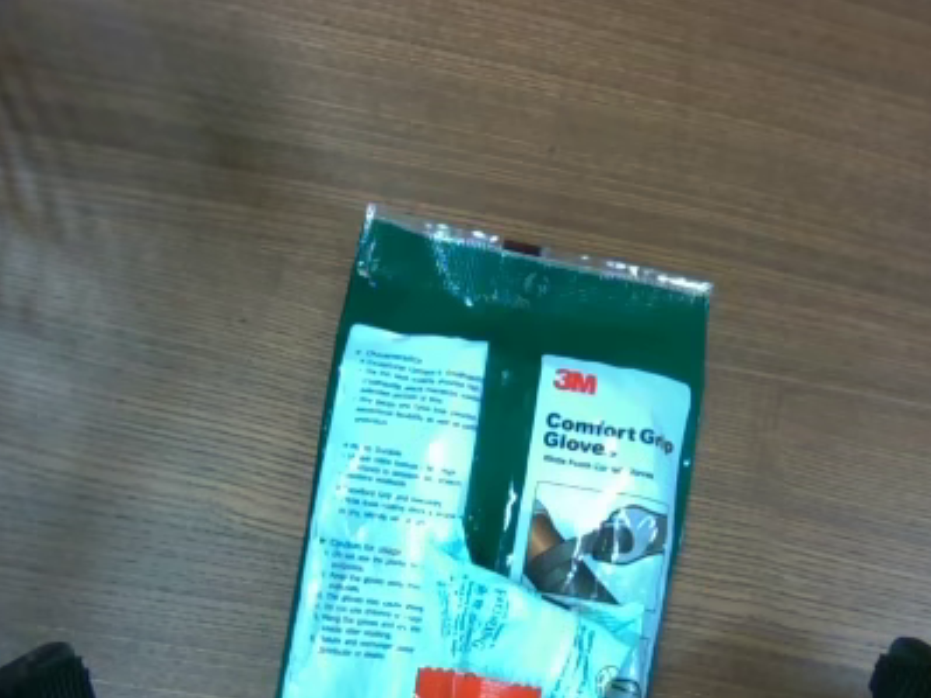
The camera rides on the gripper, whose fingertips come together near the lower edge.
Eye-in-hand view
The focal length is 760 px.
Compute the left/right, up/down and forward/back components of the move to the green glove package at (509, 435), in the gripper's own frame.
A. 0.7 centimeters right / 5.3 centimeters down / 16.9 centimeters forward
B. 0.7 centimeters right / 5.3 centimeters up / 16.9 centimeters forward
A
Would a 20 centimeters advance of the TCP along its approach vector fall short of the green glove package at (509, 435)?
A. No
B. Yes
A
